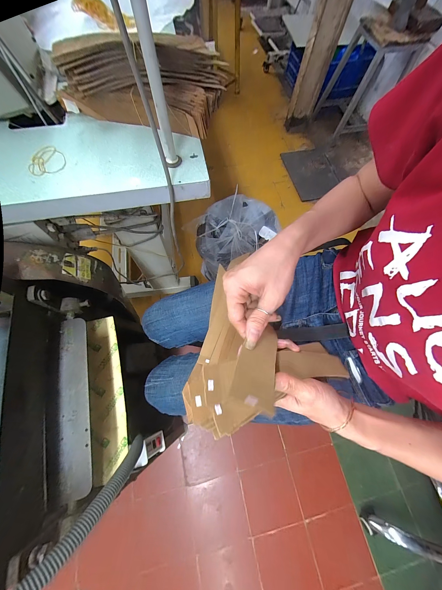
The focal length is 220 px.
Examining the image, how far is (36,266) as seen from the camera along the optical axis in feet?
1.237

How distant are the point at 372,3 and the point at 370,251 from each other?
177.9cm

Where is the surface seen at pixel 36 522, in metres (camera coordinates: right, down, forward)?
(-0.261, 0.320, 0.309)

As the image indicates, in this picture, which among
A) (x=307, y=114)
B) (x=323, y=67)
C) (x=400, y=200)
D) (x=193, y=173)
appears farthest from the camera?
(x=307, y=114)

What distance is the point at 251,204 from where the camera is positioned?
0.992 meters

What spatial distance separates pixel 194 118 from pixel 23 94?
293 mm

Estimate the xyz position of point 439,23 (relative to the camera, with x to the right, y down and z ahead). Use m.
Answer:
(1.032, -1.281, 1.031)

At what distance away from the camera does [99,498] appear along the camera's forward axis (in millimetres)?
330

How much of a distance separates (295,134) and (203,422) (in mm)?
2081

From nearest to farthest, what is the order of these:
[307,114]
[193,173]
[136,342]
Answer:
[193,173]
[136,342]
[307,114]

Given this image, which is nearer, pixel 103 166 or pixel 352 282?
pixel 352 282

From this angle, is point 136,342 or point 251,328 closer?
point 251,328

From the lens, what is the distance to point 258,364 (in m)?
0.219

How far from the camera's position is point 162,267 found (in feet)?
2.599

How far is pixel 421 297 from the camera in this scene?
0.654 feet

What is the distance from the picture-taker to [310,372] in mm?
256

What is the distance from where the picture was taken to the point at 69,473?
1.170 feet

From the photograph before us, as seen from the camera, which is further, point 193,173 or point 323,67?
point 323,67

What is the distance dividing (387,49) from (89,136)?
1.511m

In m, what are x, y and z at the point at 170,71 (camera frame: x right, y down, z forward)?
(-0.079, -0.352, 0.345)

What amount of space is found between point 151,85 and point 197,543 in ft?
4.126

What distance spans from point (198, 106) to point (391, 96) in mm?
263

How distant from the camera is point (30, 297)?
377 mm
